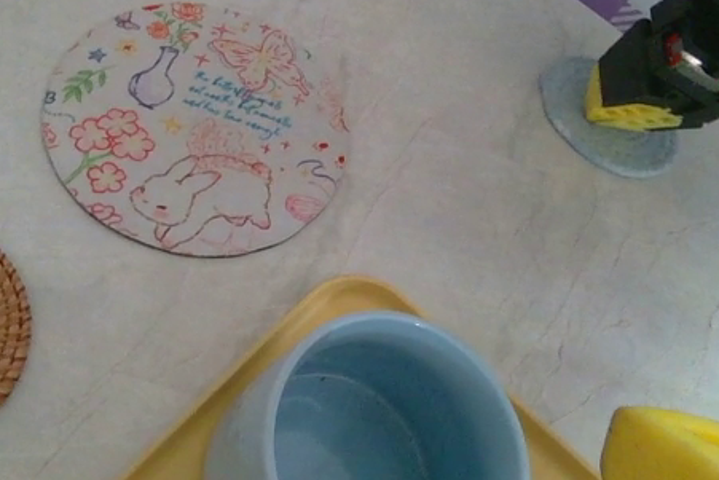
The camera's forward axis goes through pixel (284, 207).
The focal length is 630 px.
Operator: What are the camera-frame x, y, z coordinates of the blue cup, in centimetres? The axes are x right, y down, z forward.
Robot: (3.5, 11.2, 26.9)
